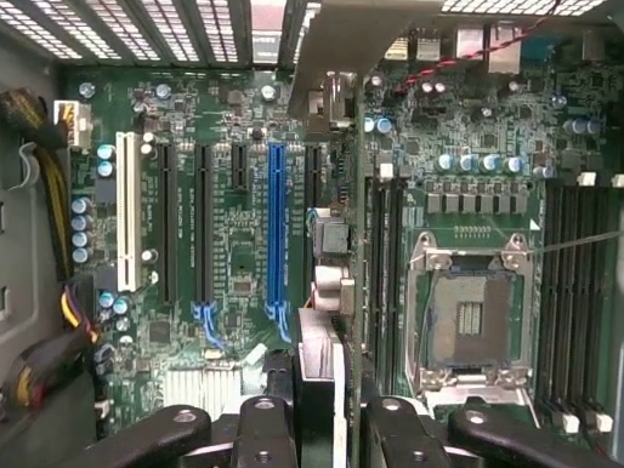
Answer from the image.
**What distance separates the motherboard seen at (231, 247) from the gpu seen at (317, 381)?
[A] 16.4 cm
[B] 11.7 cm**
A

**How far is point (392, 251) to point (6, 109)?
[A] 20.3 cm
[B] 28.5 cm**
A

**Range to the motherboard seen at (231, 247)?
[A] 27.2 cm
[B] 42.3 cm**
A

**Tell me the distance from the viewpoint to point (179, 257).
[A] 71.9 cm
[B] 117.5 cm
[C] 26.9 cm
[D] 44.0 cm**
C

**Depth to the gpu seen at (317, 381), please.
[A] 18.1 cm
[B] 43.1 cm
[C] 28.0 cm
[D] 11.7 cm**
D

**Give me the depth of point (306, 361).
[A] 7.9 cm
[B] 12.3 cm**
B

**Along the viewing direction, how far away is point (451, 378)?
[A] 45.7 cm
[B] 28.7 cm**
B

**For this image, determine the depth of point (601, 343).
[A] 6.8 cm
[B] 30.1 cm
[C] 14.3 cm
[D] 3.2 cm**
B

